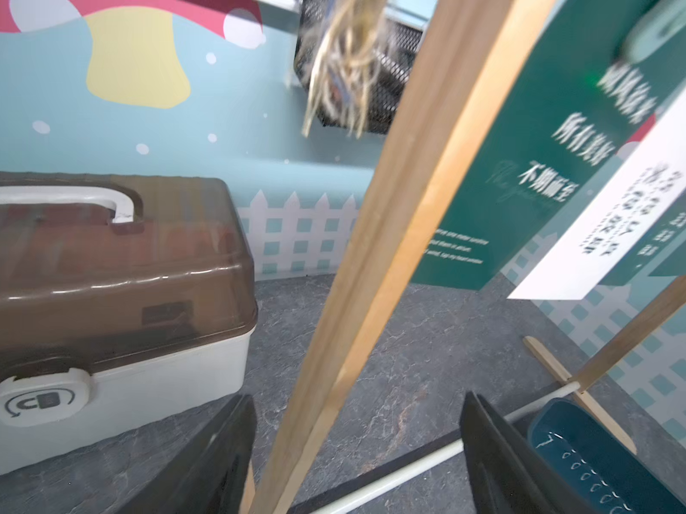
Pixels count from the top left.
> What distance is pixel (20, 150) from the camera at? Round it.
0.35 metres
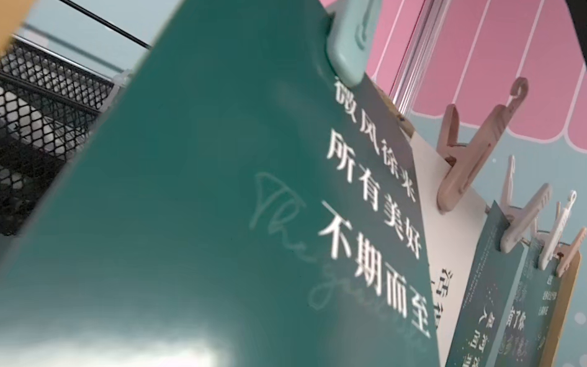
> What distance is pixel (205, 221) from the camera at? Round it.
0.07 metres
